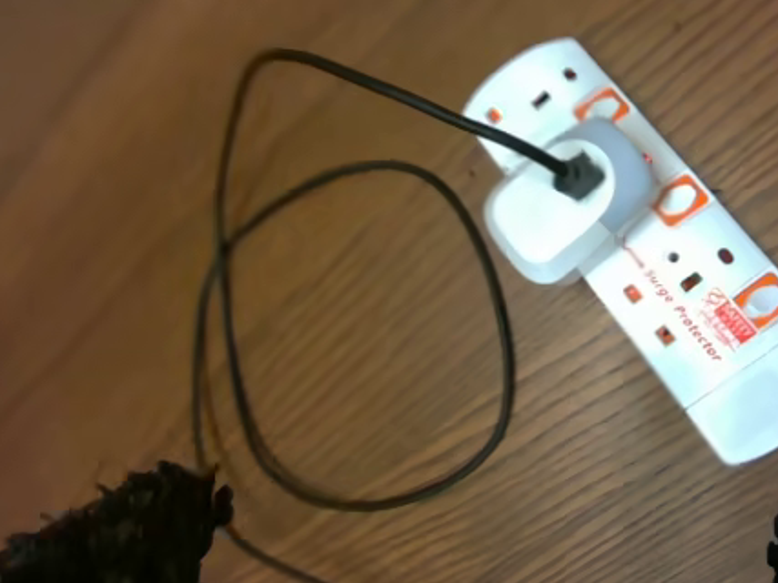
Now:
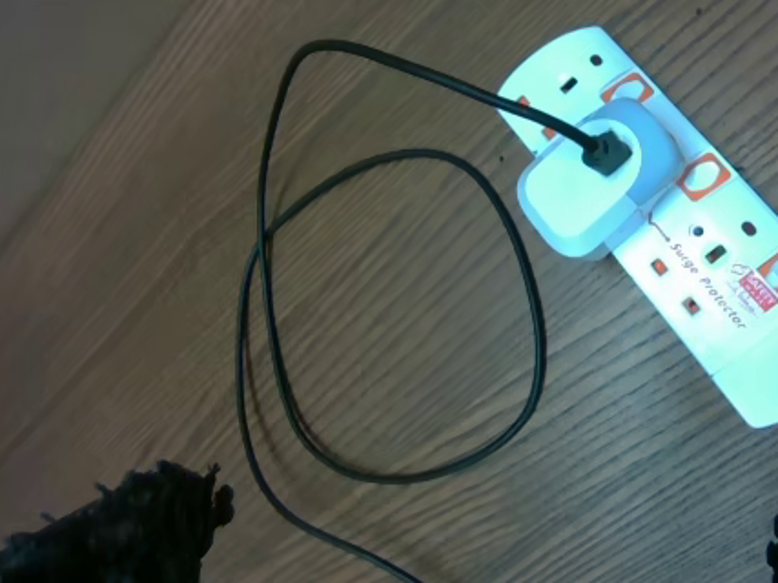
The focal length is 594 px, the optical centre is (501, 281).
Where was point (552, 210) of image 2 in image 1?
[522, 235]
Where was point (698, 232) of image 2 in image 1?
[673, 258]
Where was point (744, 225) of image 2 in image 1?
[720, 251]
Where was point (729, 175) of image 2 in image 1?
[706, 199]
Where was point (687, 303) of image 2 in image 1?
[661, 332]
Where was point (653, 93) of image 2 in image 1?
[628, 111]
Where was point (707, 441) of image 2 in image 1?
[680, 473]
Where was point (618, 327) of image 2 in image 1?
[590, 352]
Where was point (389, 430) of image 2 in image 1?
[351, 455]
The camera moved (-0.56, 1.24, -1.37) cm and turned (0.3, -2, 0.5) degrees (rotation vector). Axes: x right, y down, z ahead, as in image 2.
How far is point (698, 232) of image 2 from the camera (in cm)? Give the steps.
Match in image 1: (673, 258)
Lens distortion: small
With the camera's turn undone = (673, 258) rotated by (-0.3, 2, -0.5) degrees = (695, 259)
Parallax in y = 259 − 232 = 27 px
Pixels from centre = 259 − 281 = -22 px
Depth = (focal length × move down − pixels from centre × move ahead) / parallax = (594 × 1.24 − (-22) × (-1.37)) / 27 = (736.56 − 30.14) / 27 = 706.42 / 27 = 26.2 cm
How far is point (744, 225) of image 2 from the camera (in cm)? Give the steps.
Match in image 1: (720, 251)
Lens distortion: small
With the camera's turn undone = (720, 251) rotated by (-0.3, 2, -0.5) degrees = (744, 252)
Parallax in y = 252 − 225 = 27 px
Pixels from centre = 252 − 281 = -29 px
Depth = (focal length × move down − pixels from centre × move ahead) / parallax = (594 × 1.24 − (-29) × (-1.37)) / 27 = (736.56 − 39.73) / 27 = 696.83 / 27 = 25.8 cm
